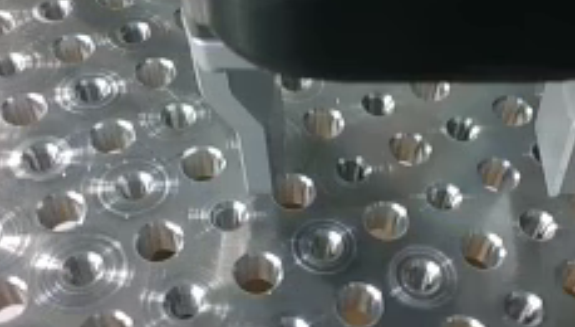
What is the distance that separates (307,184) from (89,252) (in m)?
0.044

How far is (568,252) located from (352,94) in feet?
0.194

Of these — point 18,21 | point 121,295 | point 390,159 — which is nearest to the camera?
point 121,295

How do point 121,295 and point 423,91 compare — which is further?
point 423,91

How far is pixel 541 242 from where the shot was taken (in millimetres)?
152

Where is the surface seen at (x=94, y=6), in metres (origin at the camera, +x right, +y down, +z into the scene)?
(-0.047, -0.038, 0.189)

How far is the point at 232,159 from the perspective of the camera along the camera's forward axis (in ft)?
0.534

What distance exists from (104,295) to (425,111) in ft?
0.261

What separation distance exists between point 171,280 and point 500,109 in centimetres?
8.4

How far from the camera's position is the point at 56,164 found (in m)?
0.161

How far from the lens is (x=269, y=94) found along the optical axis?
13.9 centimetres

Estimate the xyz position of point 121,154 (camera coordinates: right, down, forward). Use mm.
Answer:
(-34, -2, 162)

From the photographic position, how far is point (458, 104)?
0.174 m

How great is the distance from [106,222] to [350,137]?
0.054 meters

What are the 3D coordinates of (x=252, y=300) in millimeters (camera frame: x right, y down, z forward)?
(-6, 25, 143)

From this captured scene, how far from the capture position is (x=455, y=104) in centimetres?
17.4

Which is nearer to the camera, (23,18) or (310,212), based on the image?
(310,212)

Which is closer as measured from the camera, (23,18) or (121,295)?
(121,295)

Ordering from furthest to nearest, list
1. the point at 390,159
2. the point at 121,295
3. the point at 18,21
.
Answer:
1. the point at 18,21
2. the point at 390,159
3. the point at 121,295

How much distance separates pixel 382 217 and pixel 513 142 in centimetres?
3.7

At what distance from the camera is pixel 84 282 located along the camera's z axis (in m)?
0.145

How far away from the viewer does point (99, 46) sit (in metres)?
0.181

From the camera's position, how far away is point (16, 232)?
15.1cm
